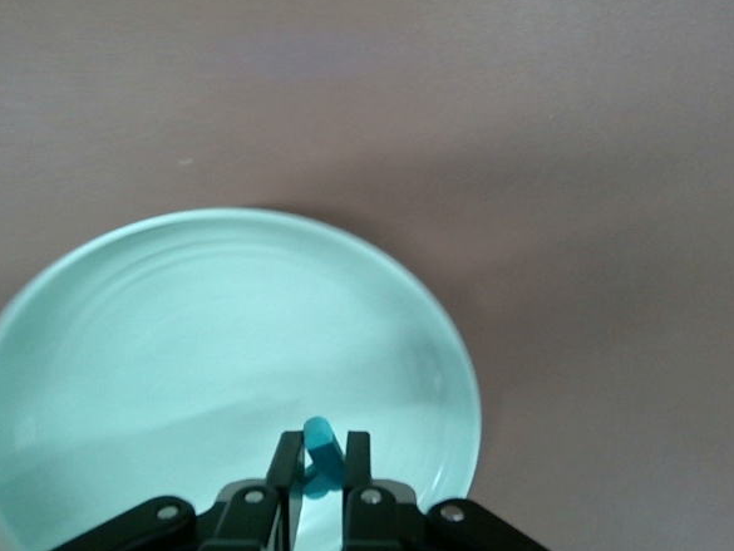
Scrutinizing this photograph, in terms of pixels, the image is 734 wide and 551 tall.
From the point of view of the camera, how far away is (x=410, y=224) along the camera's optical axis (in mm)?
204

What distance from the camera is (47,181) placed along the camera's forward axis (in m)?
0.180

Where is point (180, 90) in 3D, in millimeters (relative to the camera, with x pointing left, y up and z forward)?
(69, 68, 179)

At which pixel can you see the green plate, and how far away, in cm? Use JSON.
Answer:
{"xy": [206, 334], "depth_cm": 20.1}

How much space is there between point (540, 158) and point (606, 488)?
0.178 metres

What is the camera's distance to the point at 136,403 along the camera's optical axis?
0.204 meters

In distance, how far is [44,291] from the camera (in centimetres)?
16.8

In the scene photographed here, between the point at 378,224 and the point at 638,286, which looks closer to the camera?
the point at 378,224

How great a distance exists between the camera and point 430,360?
20.7 centimetres

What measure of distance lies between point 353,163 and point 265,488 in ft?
0.408

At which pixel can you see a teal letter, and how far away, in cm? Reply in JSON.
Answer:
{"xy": [320, 453], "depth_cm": 14.9}

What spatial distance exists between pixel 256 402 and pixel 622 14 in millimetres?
219

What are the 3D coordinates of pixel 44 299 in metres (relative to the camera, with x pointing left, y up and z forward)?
(0.115, -0.009, 0.170)

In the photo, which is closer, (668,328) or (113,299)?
(113,299)

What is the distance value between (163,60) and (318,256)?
91mm

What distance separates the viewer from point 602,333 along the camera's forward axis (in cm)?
23.0

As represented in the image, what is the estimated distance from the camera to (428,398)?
0.215 m

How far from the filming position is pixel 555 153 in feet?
0.671

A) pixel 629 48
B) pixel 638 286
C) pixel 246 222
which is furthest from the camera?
pixel 638 286
